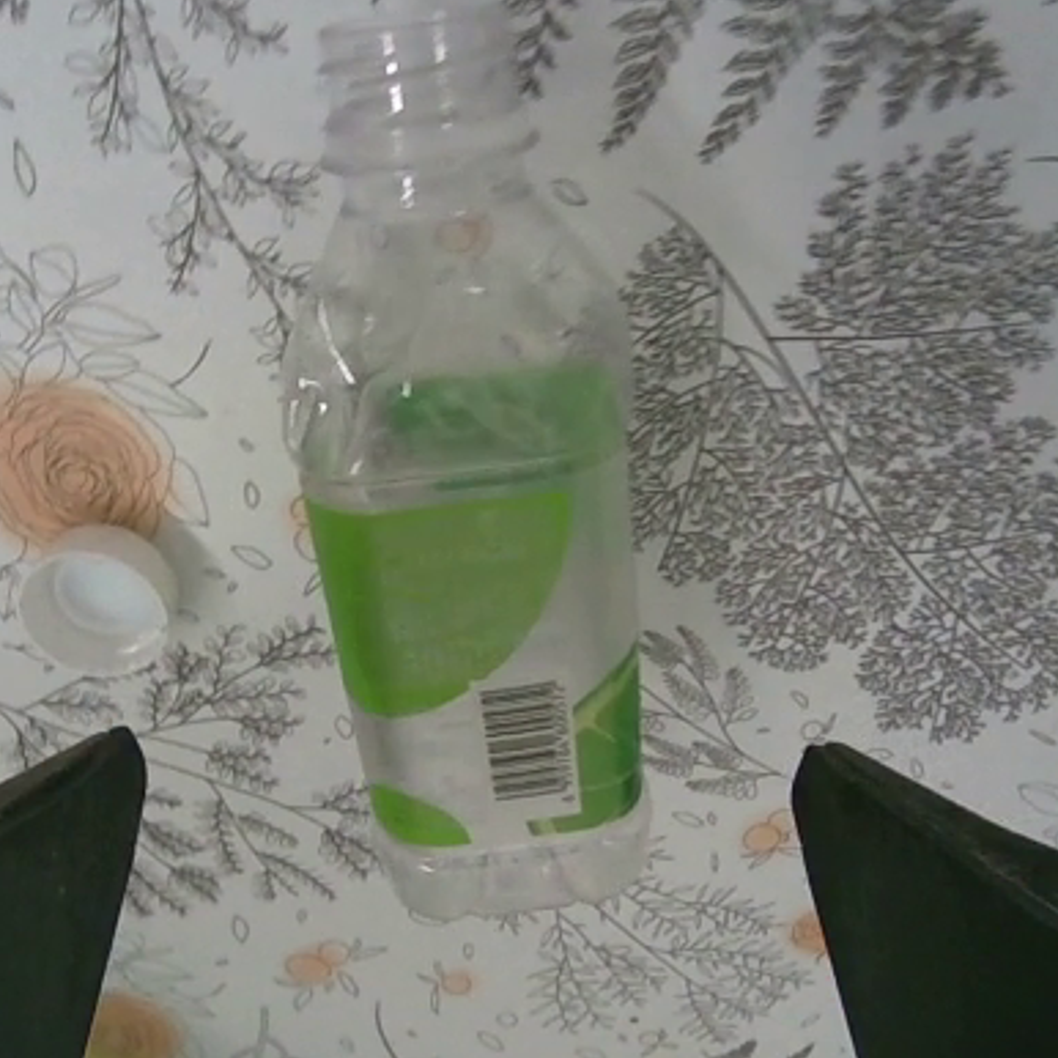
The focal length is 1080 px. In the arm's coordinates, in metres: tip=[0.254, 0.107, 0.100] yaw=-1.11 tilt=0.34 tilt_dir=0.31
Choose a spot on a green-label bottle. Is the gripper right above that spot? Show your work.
Green-label bottle: pixel (470, 598)
Spot straight below the gripper: (458, 636)
Error right in the picture ≈ 0.002 m
Error up in the picture ≈ 0.007 m
Picture right, in the arm's axes = (cos(yaw), sin(yaw)) = (cos(-1.11), sin(-1.11)) = (0.445, -0.896)
Picture up, in the arm's axes = (-sin(yaw), cos(yaw)) = (0.896, 0.445)
Move = error right × picture right + error up × picture up = 0.002 × (0.445, -0.896) + 0.007 × (0.896, 0.445) = (0.007, 0.001) m
New position = tip + move = (0.254, 0.107) + (0.007, 0.001) = (0.261, 0.108) m
Distance to move = √(0.007² + 0.001²) = 0.007 m
Lined up (within 0.02 m)? 0.007 < 0.02, so yes
